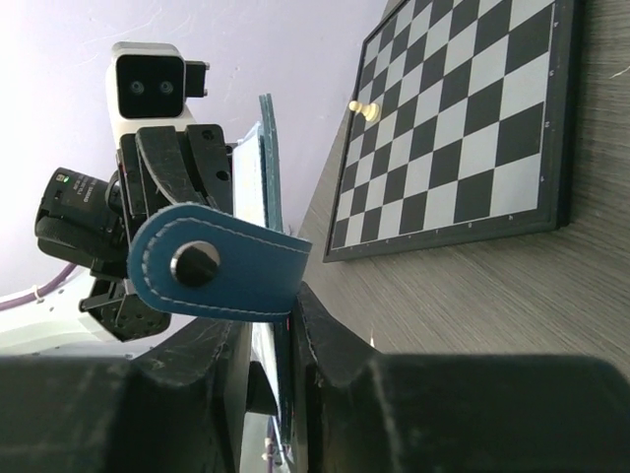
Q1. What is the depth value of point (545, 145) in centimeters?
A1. Point (545, 145) is at a depth of 26.8 cm.

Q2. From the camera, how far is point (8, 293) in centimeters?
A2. Point (8, 293) appears at a camera distance of 70.0 cm.

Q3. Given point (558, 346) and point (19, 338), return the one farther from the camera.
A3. Comparing point (558, 346) with point (19, 338), the object at greater depth is point (19, 338).

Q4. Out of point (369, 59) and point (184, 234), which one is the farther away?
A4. Of point (369, 59) and point (184, 234), the one farther from the camera is point (369, 59).

